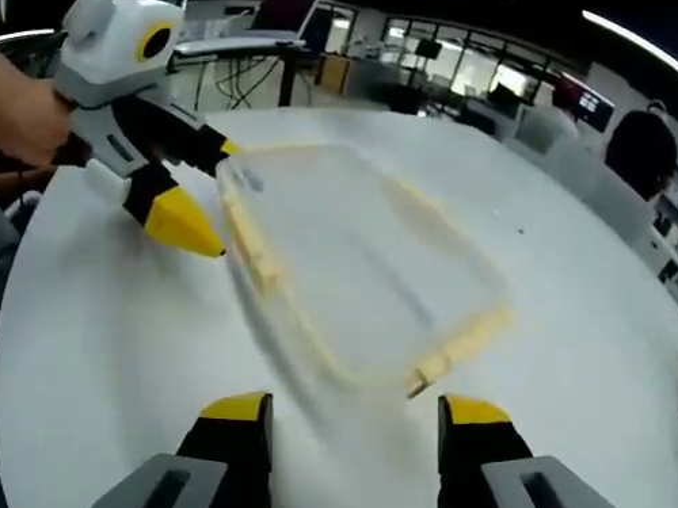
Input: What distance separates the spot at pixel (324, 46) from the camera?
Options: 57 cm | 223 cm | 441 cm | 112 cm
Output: 441 cm
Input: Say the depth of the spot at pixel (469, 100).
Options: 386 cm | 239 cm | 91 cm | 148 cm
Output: 386 cm
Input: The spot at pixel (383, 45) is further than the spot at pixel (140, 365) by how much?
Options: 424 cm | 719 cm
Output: 424 cm
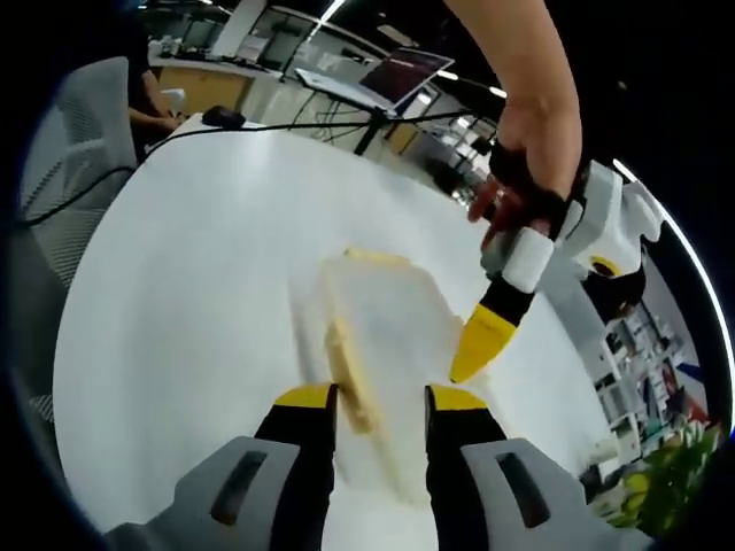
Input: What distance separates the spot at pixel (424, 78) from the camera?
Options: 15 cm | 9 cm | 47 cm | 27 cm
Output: 47 cm
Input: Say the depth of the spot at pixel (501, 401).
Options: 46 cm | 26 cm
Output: 26 cm
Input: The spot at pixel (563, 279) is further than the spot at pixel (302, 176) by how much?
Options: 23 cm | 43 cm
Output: 43 cm
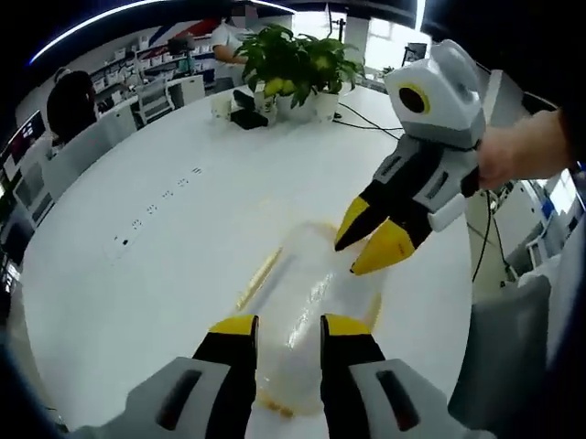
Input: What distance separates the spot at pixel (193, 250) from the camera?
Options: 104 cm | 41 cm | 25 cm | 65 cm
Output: 25 cm
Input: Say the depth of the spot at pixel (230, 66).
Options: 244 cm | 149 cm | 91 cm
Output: 91 cm
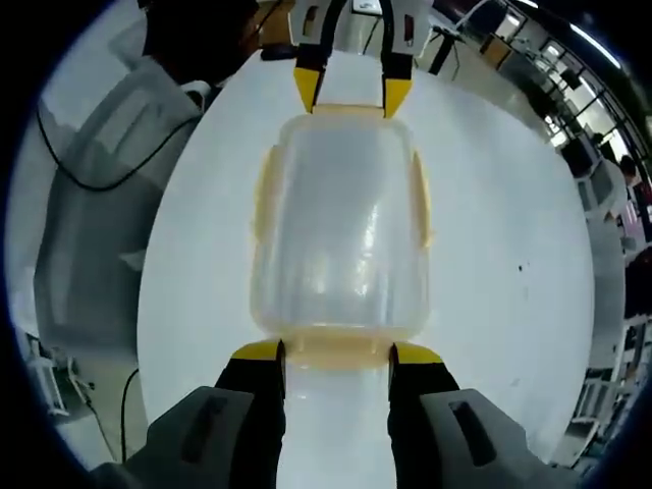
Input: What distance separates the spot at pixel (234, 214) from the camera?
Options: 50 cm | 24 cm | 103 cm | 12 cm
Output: 24 cm
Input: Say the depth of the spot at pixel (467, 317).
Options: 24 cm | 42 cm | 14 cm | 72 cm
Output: 24 cm
